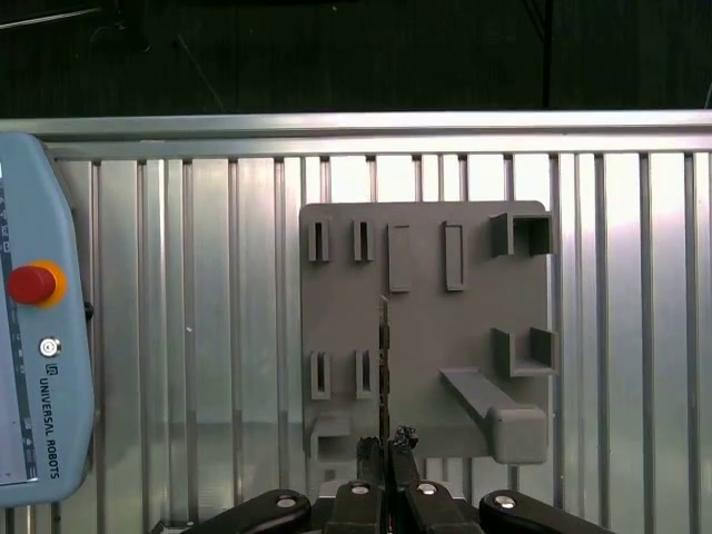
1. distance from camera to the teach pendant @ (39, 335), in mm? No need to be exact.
339 millimeters
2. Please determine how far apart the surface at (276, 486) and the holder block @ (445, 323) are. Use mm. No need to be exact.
202 millimeters
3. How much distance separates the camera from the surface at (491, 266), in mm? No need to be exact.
371 millimeters
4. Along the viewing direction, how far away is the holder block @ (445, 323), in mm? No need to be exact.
371 millimeters
